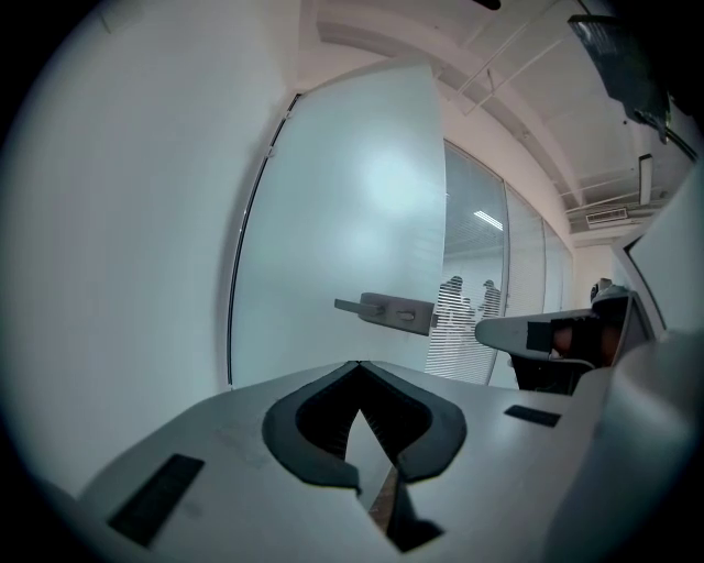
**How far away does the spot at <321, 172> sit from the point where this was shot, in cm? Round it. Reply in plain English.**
Seen from the camera, the spot at <321, 172> lies at a depth of 55 cm.

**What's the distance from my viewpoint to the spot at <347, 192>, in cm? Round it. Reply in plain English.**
In this image, the depth of the spot at <347, 192> is roughly 49 cm.

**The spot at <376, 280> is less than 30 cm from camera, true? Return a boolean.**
False

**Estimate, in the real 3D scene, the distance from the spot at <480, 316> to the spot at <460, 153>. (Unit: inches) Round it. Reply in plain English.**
Taking depth into account, the spot at <480, 316> and the spot at <460, 153> are 55 in apart.

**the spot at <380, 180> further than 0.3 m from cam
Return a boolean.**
True

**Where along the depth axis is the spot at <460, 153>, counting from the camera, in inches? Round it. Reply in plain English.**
Measured from the camera, the spot at <460, 153> is 42 in away.

